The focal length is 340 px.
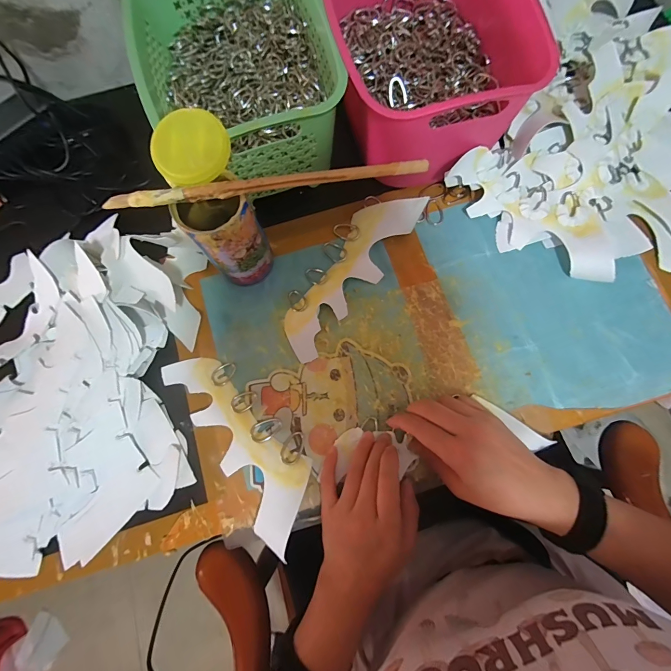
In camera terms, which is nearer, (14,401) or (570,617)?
(570,617)

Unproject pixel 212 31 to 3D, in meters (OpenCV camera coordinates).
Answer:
(-0.154, -0.381, 0.424)

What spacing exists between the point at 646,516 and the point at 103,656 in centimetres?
145.3

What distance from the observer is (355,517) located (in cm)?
30.3

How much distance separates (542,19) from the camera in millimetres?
323

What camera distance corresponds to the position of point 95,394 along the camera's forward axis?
0.344 m

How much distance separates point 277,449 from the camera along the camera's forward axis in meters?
0.351

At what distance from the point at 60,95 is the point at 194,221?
0.360 metres

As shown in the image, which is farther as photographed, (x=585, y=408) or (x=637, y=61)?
(x=637, y=61)

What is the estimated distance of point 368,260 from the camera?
39.5cm

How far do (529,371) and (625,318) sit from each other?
13.0cm

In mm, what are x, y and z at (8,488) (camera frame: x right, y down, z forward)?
(-325, 152, 336)

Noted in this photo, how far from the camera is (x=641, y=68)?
394mm

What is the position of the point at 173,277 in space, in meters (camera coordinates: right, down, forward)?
(-0.193, -0.069, 0.403)

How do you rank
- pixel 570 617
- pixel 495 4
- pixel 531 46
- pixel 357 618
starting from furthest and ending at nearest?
pixel 495 4, pixel 531 46, pixel 357 618, pixel 570 617

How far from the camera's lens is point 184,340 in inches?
15.11

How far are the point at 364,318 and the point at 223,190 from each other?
19.1 cm

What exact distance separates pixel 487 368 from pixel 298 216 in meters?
0.293

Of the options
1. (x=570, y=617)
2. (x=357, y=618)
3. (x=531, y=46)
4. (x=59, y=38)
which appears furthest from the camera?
(x=59, y=38)

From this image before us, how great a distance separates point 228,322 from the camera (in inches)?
15.34

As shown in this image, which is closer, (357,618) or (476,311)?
(357,618)

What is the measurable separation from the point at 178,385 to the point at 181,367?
2.1 centimetres

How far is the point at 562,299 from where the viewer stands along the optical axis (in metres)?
0.385
